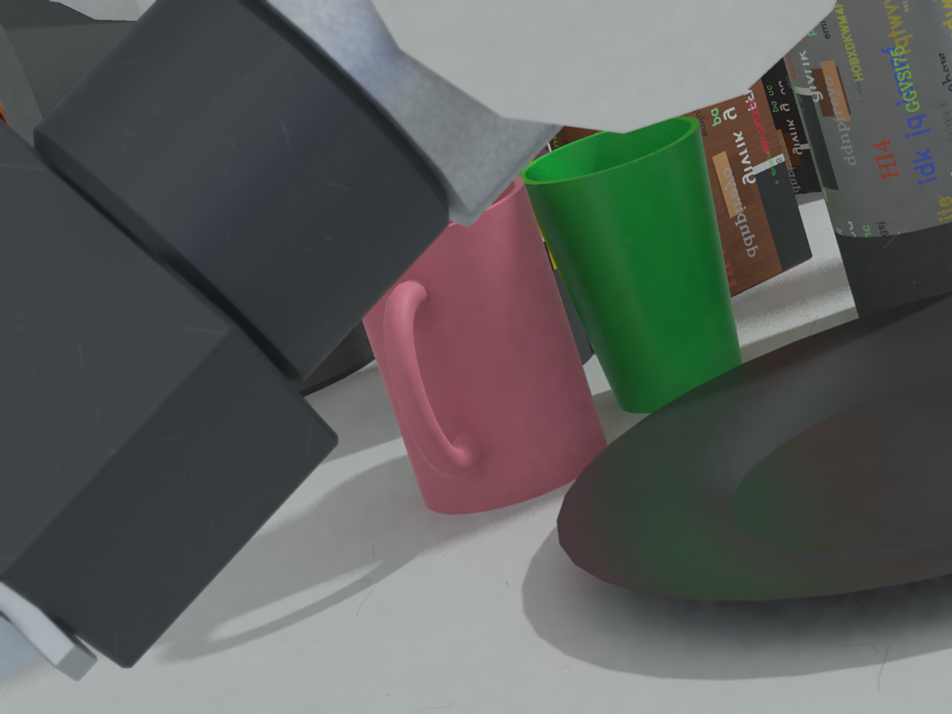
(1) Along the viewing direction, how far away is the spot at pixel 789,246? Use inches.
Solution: 43.5
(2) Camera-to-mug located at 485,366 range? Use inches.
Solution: 36.3
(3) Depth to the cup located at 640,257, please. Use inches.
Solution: 37.7
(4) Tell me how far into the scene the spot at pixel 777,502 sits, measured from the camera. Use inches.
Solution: 33.3
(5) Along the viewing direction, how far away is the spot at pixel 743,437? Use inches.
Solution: 35.5
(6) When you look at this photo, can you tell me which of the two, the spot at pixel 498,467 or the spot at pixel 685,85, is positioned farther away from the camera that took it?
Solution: spot at pixel 498,467
